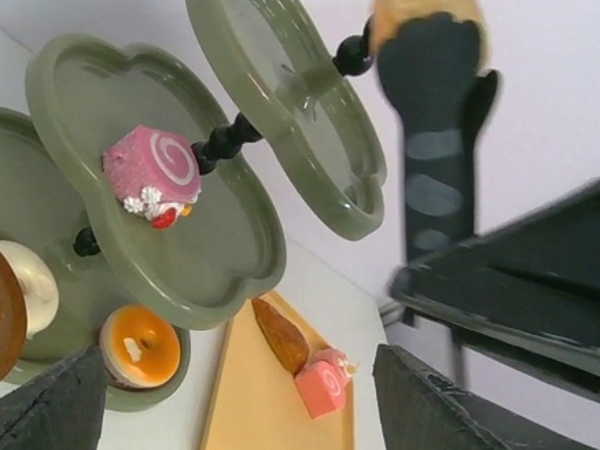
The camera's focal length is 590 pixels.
> gap between jaw tips and the white donut near x=35, y=276? [millimetres]
307
